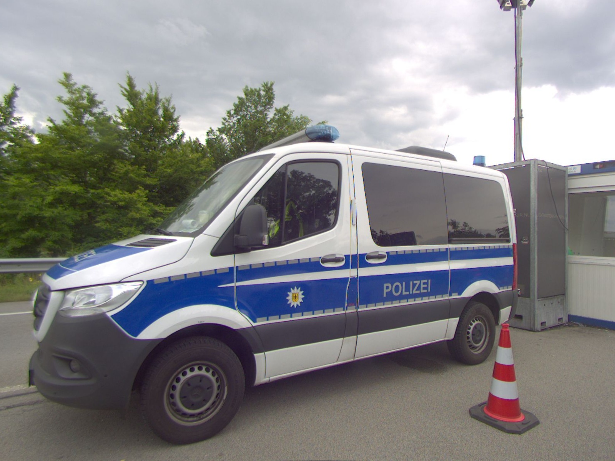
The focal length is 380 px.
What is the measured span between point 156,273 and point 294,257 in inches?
41.4

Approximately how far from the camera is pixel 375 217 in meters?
3.49

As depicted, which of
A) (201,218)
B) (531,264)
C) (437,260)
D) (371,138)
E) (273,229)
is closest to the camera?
(201,218)

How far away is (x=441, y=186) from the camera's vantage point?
4.06 metres

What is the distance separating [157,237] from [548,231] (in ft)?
20.5

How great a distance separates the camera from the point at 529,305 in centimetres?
601

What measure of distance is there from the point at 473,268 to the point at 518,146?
353cm

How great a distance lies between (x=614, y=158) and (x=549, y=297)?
2493mm

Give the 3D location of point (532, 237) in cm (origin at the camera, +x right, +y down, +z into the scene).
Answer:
(364, 12, 598)

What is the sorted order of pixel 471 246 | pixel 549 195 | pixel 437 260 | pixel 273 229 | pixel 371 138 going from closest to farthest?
pixel 371 138, pixel 437 260, pixel 471 246, pixel 273 229, pixel 549 195

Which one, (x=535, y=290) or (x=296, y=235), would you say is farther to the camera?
(x=535, y=290)

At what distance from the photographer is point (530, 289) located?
6.04 m

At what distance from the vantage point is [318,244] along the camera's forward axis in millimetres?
3236

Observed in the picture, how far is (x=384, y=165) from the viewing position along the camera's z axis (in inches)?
145

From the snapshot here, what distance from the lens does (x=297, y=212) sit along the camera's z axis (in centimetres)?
450

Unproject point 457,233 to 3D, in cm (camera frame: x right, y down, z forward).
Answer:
(171, 3, 422)

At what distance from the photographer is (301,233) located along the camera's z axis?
155 inches

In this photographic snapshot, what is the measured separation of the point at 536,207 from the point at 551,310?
1.80m

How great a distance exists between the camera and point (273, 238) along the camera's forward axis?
4802 mm

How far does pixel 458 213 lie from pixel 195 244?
9.66ft

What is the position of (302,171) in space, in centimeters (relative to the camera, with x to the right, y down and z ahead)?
(-7, -74, 497)

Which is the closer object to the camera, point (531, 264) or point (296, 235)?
point (296, 235)

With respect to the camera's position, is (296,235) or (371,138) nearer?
(371,138)
